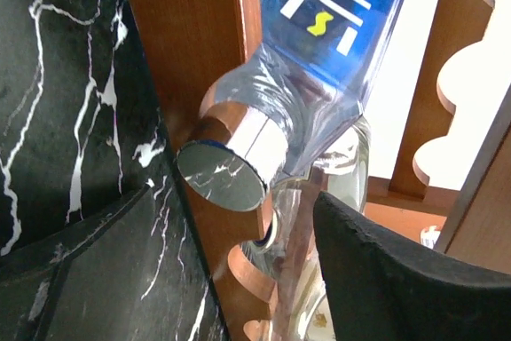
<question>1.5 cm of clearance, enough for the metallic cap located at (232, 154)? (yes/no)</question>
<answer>No</answer>
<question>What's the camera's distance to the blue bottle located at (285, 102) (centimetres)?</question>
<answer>13.5 cm</answer>
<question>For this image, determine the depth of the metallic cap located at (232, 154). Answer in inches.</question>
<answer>4.8 in</answer>
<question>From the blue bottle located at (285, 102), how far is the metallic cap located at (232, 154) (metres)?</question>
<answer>0.029 m</answer>
